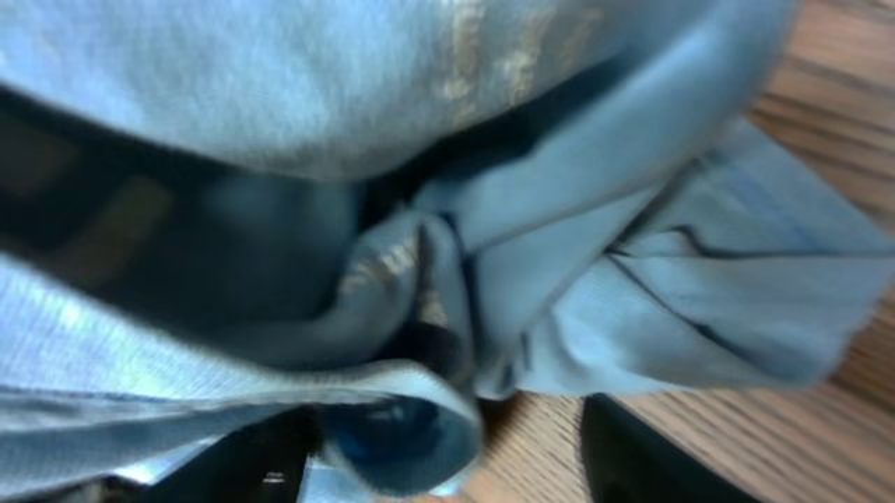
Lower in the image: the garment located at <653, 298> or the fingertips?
The fingertips.
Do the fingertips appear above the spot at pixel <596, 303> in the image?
No.
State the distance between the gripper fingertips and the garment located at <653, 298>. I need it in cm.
5.3cm.
